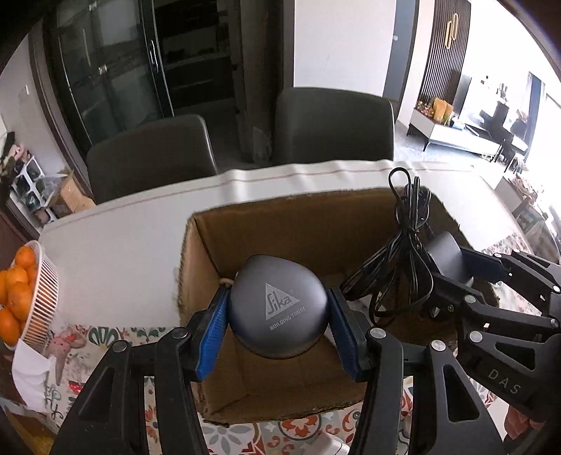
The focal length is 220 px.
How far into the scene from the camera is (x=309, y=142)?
1.884ft

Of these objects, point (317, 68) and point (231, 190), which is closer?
point (231, 190)

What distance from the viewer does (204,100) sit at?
2.372 m

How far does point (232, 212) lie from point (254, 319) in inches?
3.51

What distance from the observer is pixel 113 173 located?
0.406 m

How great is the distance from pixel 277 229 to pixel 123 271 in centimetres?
29.3

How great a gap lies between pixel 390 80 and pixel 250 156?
9.629ft

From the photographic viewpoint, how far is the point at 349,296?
0.121 meters

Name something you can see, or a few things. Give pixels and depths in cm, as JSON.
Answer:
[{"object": "grey Sika case", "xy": [279, 308], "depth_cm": 9.9}, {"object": "open cardboard box", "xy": [302, 224], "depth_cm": 18.2}]

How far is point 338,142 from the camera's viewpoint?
0.576 m

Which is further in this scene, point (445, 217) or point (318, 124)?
point (318, 124)

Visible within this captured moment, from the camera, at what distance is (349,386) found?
151 mm

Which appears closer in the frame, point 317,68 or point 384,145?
point 384,145

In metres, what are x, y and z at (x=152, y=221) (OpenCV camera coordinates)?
(-0.237, -0.031, 0.358)

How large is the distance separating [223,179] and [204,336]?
1.248 ft

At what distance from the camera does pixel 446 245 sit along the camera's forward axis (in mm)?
116

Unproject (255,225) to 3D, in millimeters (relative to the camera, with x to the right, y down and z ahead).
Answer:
(-19, -10, 173)

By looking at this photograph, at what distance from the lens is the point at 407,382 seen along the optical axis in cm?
19.7
